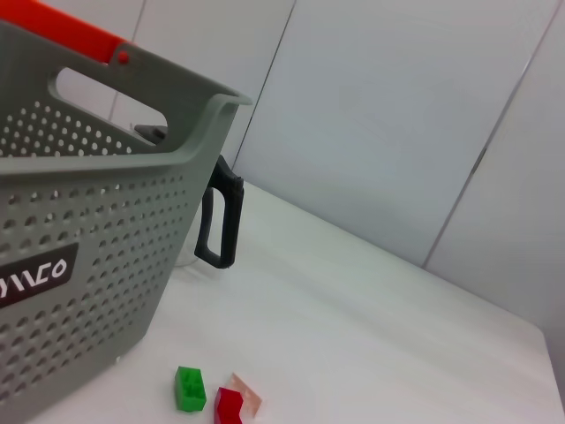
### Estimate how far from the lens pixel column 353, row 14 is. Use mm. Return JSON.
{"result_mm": 913}

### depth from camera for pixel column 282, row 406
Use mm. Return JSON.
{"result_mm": 396}

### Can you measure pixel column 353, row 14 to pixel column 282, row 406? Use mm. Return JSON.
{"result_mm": 716}

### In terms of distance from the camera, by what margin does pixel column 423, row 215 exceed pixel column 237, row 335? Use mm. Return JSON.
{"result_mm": 436}

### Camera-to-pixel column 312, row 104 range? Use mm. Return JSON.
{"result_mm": 955}

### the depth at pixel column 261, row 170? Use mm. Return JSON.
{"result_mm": 1003}

